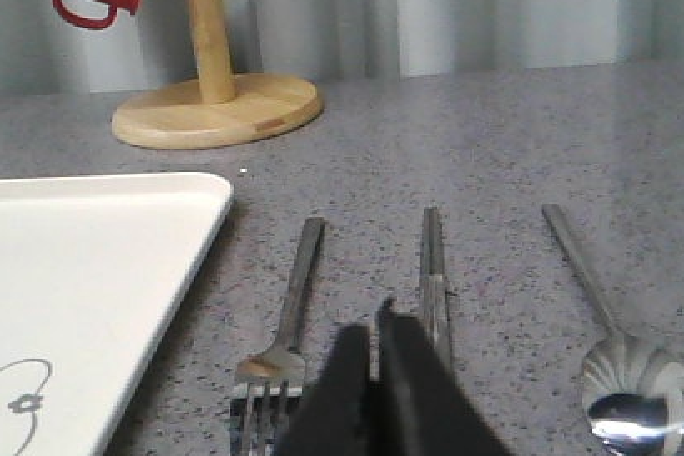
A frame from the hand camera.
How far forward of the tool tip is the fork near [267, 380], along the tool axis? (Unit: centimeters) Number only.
12.8
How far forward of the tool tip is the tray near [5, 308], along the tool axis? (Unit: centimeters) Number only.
20.8
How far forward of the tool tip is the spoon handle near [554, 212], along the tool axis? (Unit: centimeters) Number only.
27.3
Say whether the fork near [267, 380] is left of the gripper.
Yes
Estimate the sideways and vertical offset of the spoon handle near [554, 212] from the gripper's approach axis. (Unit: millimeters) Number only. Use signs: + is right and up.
(89, -98)
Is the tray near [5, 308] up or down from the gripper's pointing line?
down
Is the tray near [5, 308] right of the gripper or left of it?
left
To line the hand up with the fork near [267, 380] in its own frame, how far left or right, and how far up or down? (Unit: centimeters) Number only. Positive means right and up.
(-3.6, -9.2)
